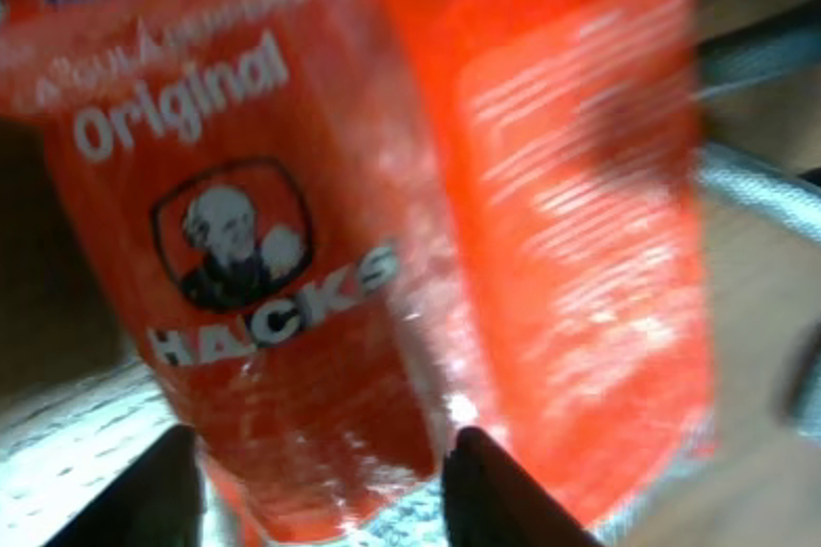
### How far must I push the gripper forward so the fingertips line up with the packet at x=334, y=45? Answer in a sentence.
Only counting the approach direction, the packet at x=334, y=45 is forward of the fingertip plane by 0.9 centimetres.

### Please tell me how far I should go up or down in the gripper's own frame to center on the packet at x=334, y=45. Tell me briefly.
Go 5.6 centimetres up.

